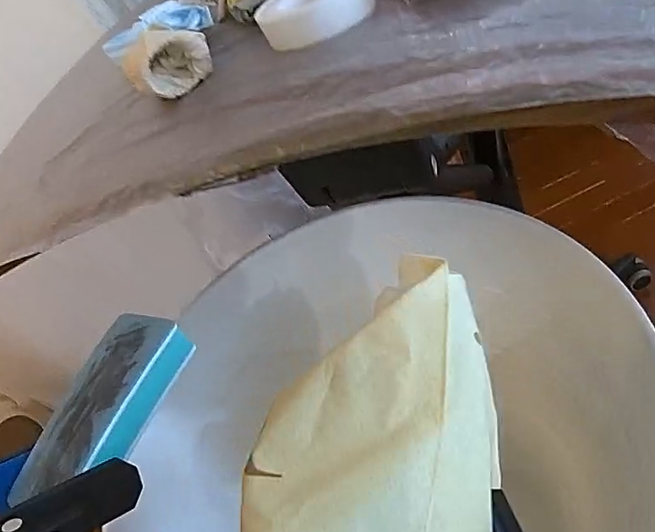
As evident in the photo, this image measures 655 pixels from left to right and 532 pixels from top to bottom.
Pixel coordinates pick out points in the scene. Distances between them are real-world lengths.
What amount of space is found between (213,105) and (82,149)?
105 millimetres

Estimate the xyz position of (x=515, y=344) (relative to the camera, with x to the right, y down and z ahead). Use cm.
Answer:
(9.3, 3.7, 24.5)

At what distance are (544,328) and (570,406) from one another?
3.9cm

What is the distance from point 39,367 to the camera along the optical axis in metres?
0.815

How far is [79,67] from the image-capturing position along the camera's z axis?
0.458 metres

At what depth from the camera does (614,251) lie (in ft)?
3.457

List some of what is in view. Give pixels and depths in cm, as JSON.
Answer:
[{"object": "crumpled yellow paper bag", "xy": [377, 491], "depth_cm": 8.2}]

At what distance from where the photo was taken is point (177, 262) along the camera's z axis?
0.642 m

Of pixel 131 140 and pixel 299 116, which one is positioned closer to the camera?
pixel 299 116

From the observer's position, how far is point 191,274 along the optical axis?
2.150ft

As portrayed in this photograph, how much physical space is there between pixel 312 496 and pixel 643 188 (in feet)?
4.343

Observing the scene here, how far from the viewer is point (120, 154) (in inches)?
8.71

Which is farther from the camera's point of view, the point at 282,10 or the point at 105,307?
the point at 105,307

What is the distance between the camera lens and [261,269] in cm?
30.5

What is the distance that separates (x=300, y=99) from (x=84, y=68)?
36.6 cm

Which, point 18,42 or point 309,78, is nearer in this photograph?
point 309,78

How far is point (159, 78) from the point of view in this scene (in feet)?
0.730

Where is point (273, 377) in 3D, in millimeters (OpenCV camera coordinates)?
(-34, 67, 312)
